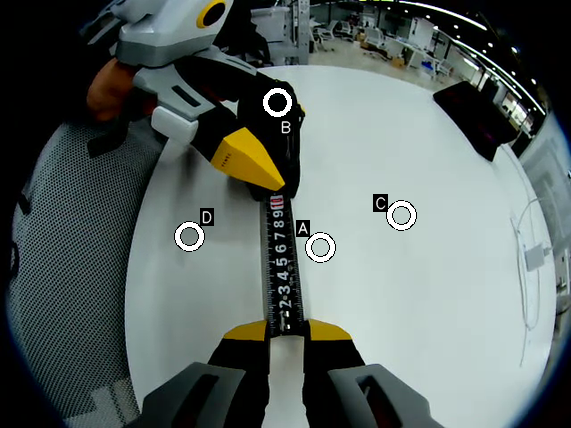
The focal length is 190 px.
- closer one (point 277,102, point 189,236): point 277,102
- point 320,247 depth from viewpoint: 146 mm
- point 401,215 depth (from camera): 154 mm
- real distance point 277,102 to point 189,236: 135 mm
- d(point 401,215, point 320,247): 86 mm
